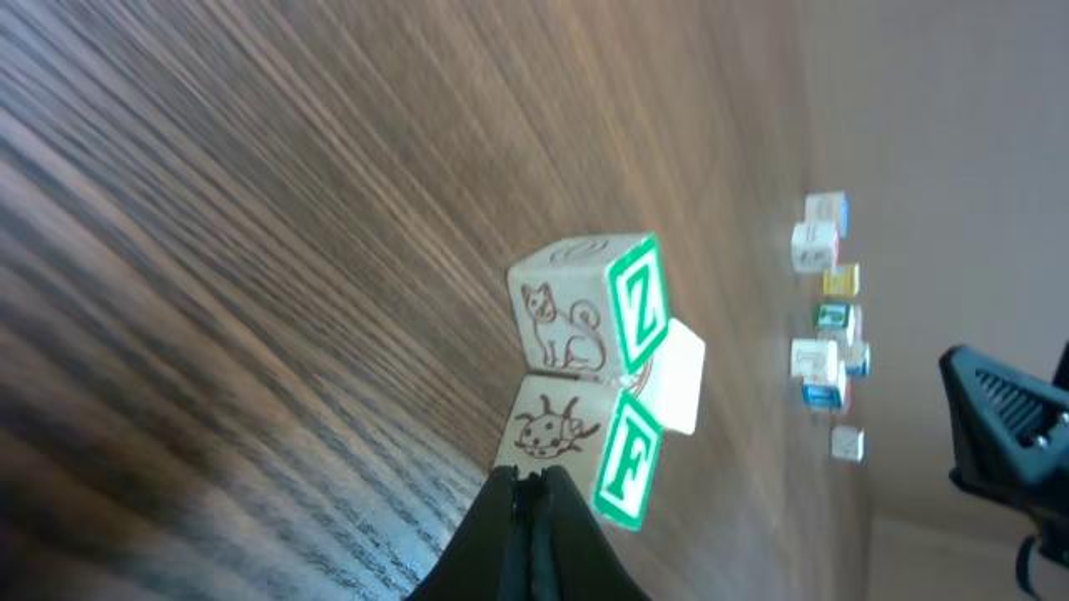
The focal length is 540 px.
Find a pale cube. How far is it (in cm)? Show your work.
Pixel: (814, 239)
Edges: (815, 222), (815, 272)
Apparent size = 272 - 222 = 50 px
Actual size ≈ 4.0 cm
Depth = focal length × actual size / apparent size = 540 × 4.0 / 50 = 43.2 cm
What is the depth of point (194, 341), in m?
0.083
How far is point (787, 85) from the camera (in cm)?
41.4
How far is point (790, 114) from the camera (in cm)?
42.0
